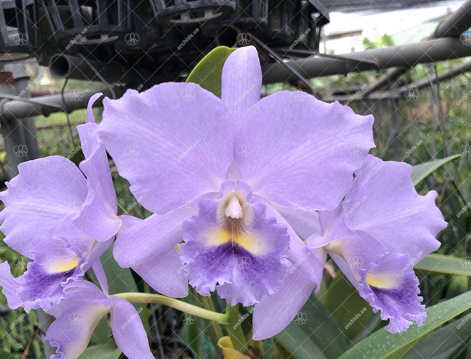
Between the green stem at pixel (175,304) and the veined petal at pixel (96,183), the lens is nearest to the veined petal.
Between point (173,187) and the green leaf at pixel (313,333), the lens is nearest to point (173,187).
Between the purple orchid flower at pixel (232,183) and point (79,103), the lens is nearest to the purple orchid flower at pixel (232,183).
The orchid petal at pixel (301,150) sits 273 millimetres from the camera.
The camera is separated from point (156,172) by 265 millimetres.
Along the camera's viewing axis, point (238,228) is 275 millimetres out.
